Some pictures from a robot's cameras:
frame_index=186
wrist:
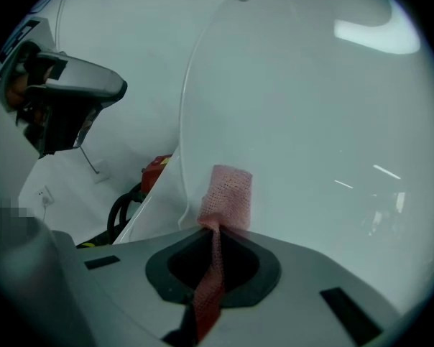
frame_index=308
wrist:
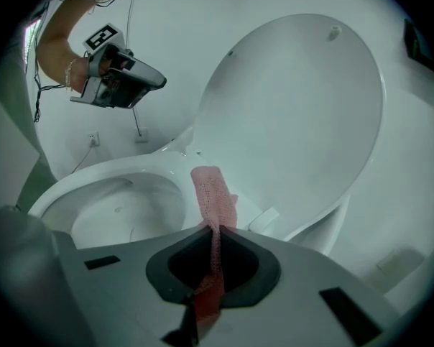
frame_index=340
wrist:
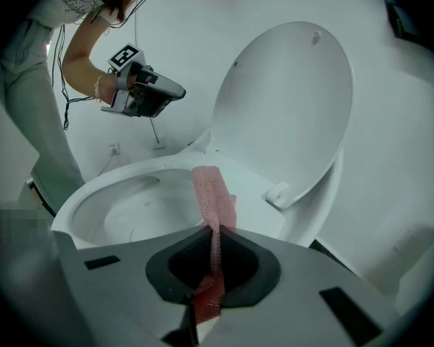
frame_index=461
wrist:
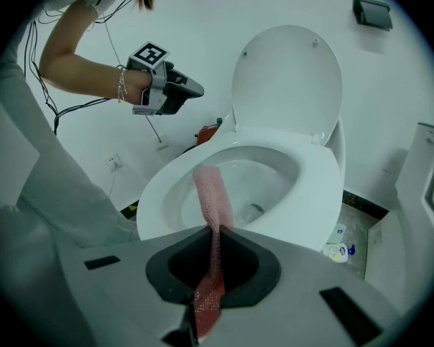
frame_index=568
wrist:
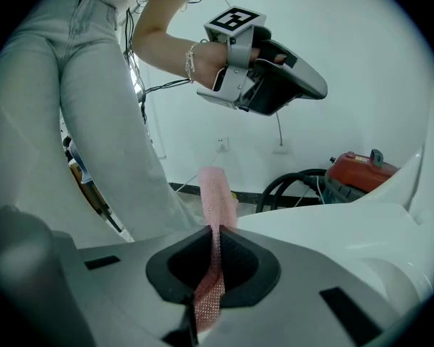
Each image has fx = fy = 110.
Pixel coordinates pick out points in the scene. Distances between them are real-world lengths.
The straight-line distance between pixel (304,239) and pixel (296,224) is 20 mm.
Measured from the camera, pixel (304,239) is 89 mm away.
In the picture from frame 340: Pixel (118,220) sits 223 mm from the camera.
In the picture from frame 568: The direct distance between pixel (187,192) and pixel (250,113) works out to 776 mm.
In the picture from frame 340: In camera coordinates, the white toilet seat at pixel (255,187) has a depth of 175 mm.
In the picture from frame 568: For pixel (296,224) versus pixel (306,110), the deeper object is pixel (306,110).
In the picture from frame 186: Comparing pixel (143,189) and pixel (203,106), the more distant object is pixel (143,189).
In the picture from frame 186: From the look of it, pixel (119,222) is 416 mm from the camera.
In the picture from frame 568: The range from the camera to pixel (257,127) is 545 mm.
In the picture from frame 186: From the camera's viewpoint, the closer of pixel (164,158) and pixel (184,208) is pixel (184,208).
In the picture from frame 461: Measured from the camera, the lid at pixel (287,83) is 247 mm away.
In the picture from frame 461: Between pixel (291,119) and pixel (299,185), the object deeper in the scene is pixel (291,119).
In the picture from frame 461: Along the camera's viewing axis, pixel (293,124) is 282 mm out.
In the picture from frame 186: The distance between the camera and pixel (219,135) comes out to 87 mm.
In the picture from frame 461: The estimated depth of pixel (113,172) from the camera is 547 mm.
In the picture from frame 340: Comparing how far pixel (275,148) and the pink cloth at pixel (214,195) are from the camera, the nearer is the pink cloth at pixel (214,195).
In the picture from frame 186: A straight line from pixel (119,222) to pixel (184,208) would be 579 mm long.
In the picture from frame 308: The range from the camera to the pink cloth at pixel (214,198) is 115 mm.
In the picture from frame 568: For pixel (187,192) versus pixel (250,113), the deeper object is pixel (187,192).
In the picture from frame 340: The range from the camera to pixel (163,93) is 187 mm.
